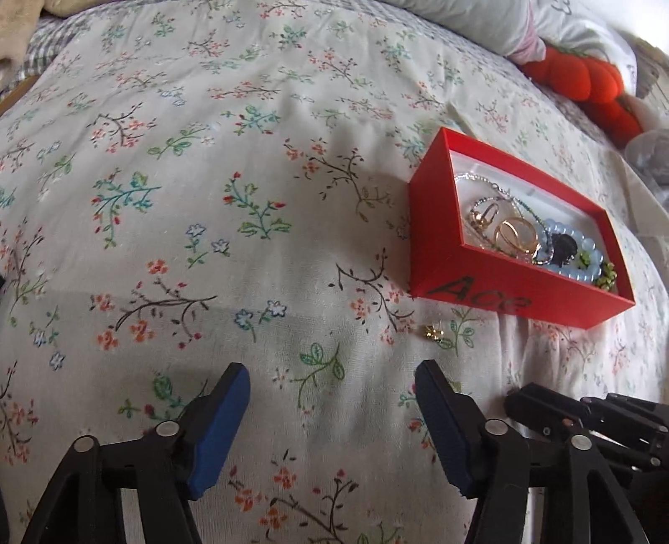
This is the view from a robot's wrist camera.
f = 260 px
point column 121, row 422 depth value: 0.098 m.
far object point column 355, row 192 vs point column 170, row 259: Point column 355, row 192.
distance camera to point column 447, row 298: 0.175 m.
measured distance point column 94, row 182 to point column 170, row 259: 0.087 m.
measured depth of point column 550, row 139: 0.360 m.
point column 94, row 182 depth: 0.142 m.
